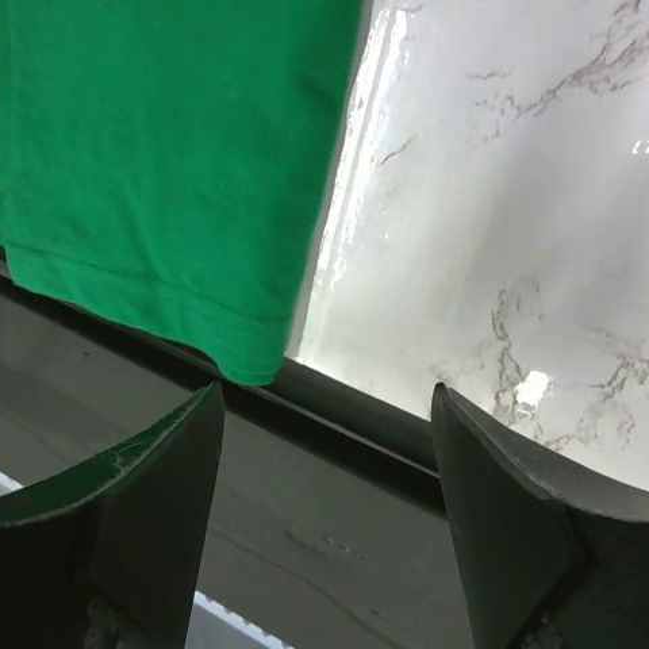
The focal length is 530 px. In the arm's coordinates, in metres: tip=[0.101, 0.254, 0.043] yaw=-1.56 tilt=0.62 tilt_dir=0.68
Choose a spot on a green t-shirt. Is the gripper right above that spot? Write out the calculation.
Green t-shirt: at (141, 145)
Going straight down, the gripper lands at: (366, 352)
Gap right in the image ≈ -0.075 m
Gap up in the image ≈ 0.065 m
Image right, in the arm's axes = (cos(yaw), sin(yaw)) = (cos(-1.56), sin(-1.56)) = (0.011, -1.000)
Image up, in the arm's axes = (-sin(yaw), cos(yaw)) = (1.000, 0.011)
Move = gap right × image right + gap up × image up = -0.075 × (0.011, -1.000) + 0.065 × (1.000, 0.011) = (0.064, 0.076) m
Target = tip + move = (0.101, 0.254) + (0.064, 0.076) = (0.165, 0.330) m
Length of the move = √(0.064² + 0.076²) = 0.099 m
Lined up (within 0.02 m)? 0.099 ≥ 0.02, so no
